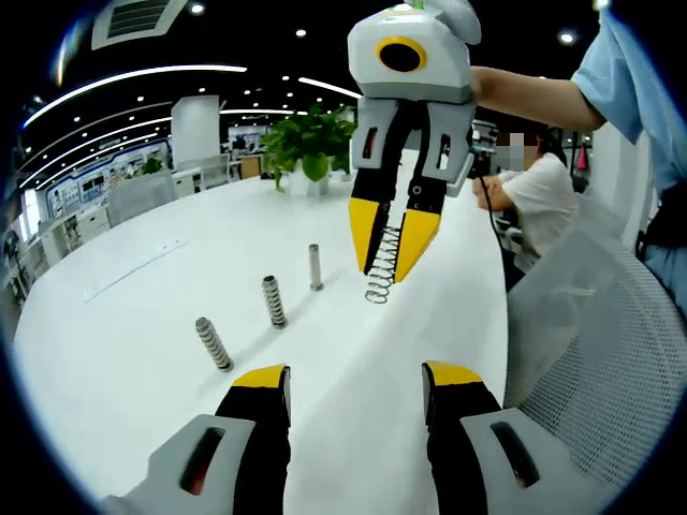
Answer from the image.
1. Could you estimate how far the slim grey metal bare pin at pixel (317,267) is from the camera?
0.274 m
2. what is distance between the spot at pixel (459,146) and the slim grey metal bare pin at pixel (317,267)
0.206 m
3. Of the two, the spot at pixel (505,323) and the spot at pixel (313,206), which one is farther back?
the spot at pixel (313,206)
